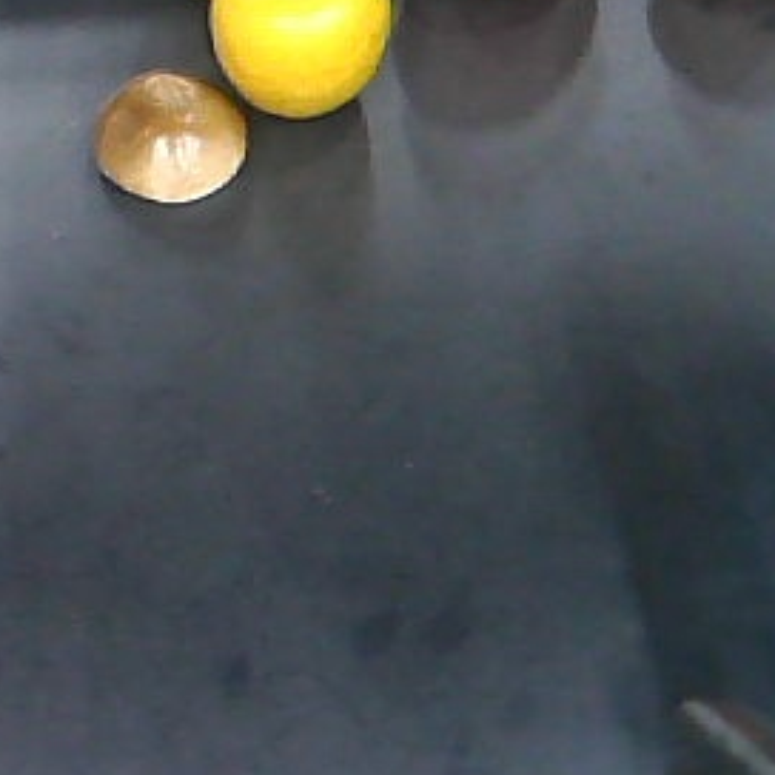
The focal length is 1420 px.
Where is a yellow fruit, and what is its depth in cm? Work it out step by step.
Location: (300, 7)
Edges: (212, 24), (388, 24)
Apparent size = 388 − 212 = 176 px
Physical size ≈ 7.7 cm
Distance = focal length × physical size ÷ apparent size = 1420 × 7.7 ÷ 176 = 62.1 cm
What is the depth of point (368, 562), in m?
0.52
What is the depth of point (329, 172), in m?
0.63
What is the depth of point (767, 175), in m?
0.61
